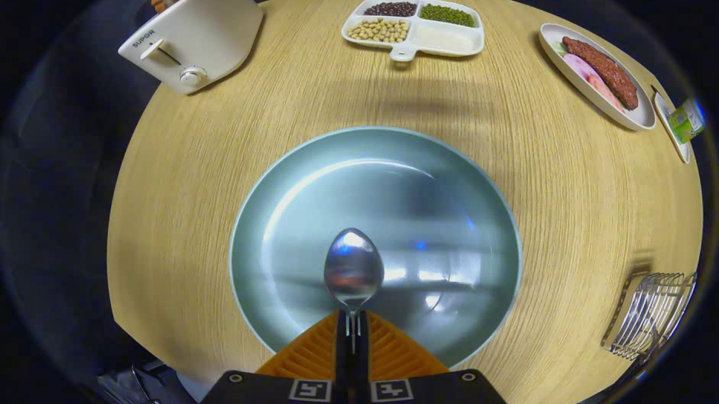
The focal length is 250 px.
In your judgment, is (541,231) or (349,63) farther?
(349,63)

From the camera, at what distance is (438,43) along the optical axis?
206 mm

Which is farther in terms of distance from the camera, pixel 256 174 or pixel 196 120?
pixel 196 120

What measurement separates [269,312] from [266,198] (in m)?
0.10

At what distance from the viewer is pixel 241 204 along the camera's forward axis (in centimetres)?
22.4

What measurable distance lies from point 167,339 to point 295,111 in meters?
0.38

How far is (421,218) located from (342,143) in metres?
0.09

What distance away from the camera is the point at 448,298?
0.527 feet

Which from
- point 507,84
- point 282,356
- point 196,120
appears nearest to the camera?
point 282,356

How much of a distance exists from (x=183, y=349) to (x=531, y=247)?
16.12 inches

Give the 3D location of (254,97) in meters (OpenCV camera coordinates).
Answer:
(-0.123, -0.143, 0.253)

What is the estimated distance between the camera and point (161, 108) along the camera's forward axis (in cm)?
30.3

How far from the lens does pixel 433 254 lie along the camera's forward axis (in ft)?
0.56

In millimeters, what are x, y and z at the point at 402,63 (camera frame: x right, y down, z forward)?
(45, -168, 222)

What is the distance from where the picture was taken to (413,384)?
2.33 inches

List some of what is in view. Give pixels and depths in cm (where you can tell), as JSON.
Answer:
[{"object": "spoon", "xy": [354, 269]}, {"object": "wooden table", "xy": [546, 195], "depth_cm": 16.9}, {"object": "wire cutlery holder", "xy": [651, 311]}, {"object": "plate", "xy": [288, 180], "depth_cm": 19.1}]

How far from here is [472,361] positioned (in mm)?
153

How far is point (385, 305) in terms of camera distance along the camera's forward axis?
0.17 metres
